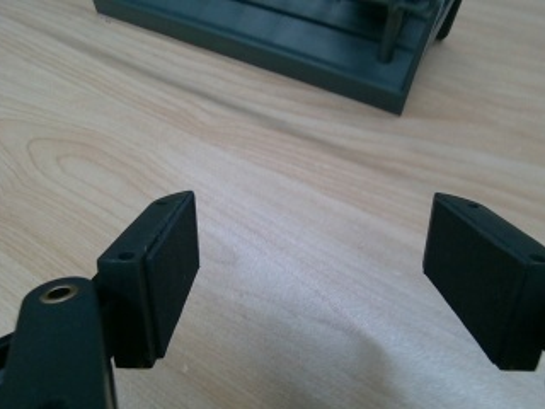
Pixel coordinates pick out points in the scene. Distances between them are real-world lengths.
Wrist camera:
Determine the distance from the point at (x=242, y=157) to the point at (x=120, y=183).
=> About 5.6 centimetres.
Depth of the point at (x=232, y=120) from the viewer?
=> About 19.2 centimetres.
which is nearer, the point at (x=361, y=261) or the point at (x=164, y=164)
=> The point at (x=361, y=261).
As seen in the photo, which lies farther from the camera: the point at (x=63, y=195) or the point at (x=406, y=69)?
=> The point at (x=406, y=69).
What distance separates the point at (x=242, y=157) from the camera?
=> About 17.5 centimetres.
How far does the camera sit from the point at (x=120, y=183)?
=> About 16.6 centimetres.
